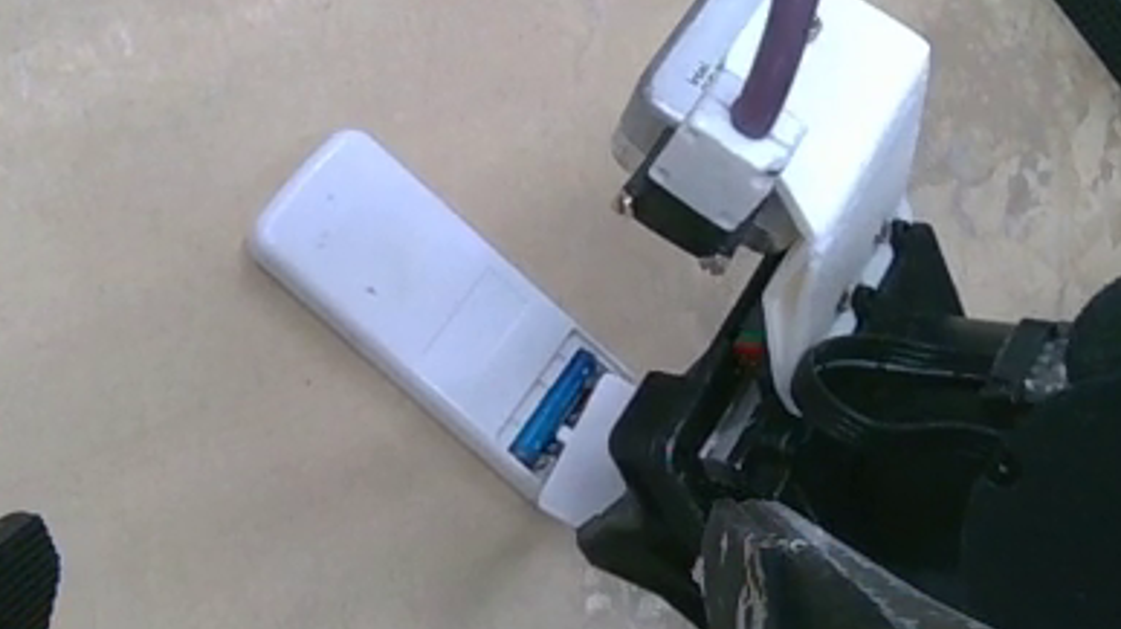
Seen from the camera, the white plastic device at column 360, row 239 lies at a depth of 38.3 centimeters.
